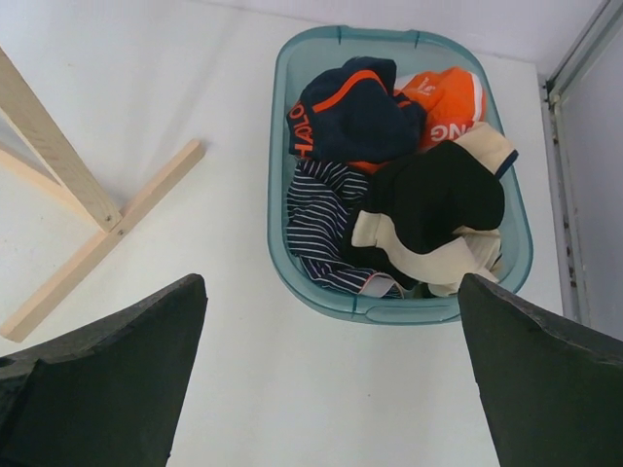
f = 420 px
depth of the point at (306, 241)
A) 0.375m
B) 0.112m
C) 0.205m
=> A
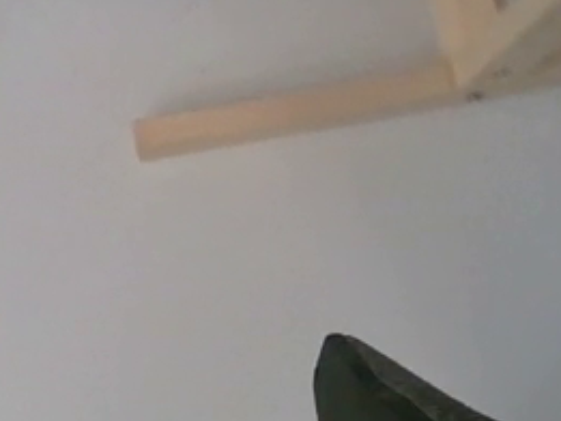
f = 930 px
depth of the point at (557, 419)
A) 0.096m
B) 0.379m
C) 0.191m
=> B
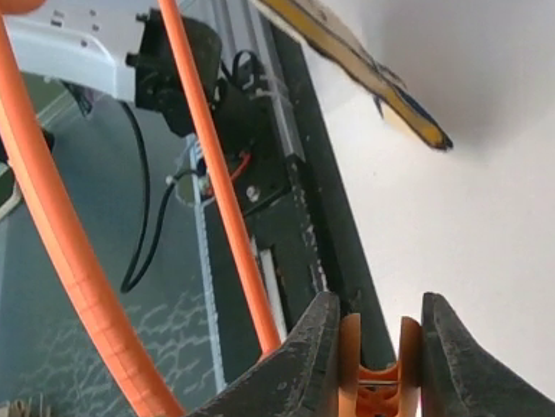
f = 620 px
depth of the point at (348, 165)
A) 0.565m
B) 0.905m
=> A
